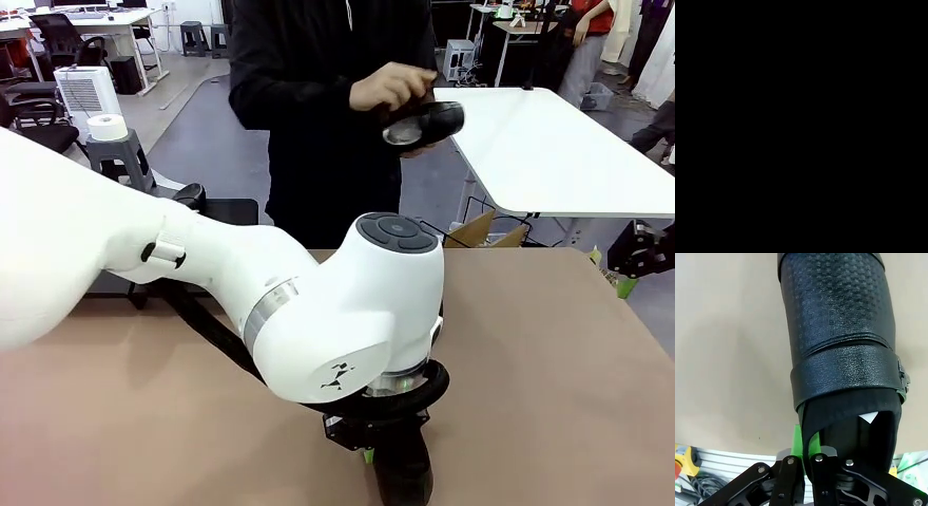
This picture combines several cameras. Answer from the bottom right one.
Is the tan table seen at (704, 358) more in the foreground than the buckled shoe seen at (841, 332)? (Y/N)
N
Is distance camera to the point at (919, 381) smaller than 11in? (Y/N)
Y
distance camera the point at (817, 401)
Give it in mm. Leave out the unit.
97
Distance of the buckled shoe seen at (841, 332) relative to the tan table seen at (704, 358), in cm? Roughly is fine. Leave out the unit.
15
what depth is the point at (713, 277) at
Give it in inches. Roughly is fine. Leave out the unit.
6
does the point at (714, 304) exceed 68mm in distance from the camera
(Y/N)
Y
